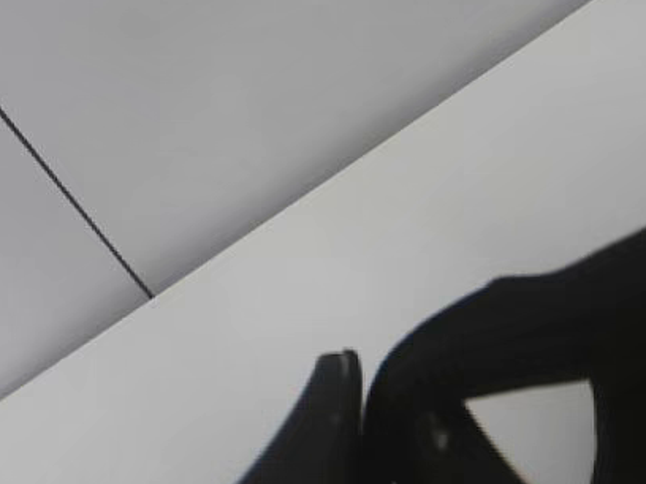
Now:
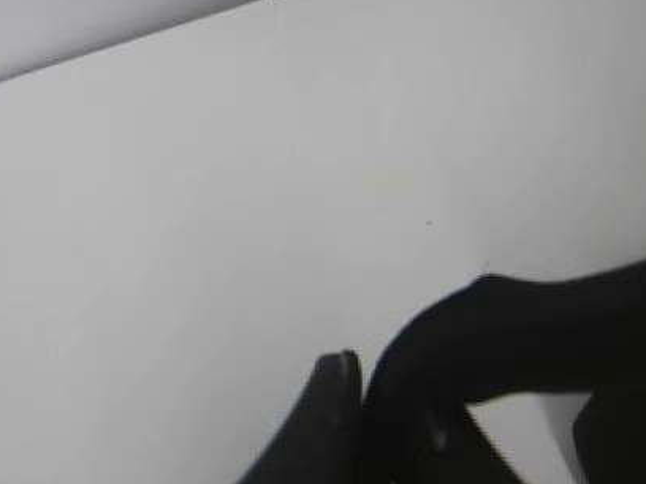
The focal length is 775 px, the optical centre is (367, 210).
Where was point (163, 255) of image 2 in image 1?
out of view
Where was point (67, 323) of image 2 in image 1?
out of view
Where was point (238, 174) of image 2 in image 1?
[123, 471]
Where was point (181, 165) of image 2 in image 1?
[66, 479]
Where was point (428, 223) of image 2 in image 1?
hidden
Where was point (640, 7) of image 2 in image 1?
[452, 196]
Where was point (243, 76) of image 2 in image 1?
[113, 368]
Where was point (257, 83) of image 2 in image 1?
[127, 370]
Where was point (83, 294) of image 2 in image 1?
out of view
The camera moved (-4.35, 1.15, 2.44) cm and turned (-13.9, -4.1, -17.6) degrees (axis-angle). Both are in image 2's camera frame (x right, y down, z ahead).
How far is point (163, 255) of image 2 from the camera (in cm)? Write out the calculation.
Same point in image 1: out of view, so can't triangulate
Depth by eye ≈ 33.0 cm
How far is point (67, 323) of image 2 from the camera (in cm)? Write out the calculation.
Same point in image 1: out of view, so can't triangulate
Depth by eye ≈ 31.7 cm
